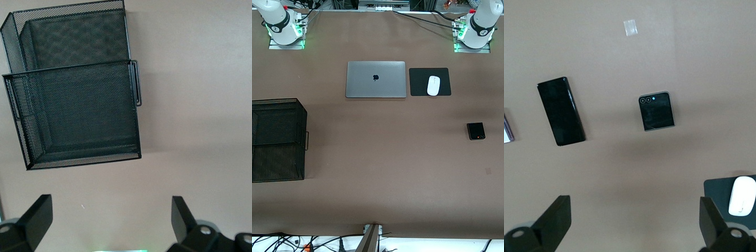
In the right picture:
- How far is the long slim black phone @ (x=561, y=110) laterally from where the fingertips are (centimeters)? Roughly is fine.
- 20 centimeters to the left, approximately.
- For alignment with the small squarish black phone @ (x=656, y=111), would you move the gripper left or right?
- The answer is right.
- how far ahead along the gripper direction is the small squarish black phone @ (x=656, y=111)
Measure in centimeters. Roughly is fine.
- That'd be 35 centimeters.
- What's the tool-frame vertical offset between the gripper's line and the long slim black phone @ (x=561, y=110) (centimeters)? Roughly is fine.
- Move 5 centimeters up.
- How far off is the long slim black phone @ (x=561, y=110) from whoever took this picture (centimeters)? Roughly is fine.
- Around 51 centimeters.
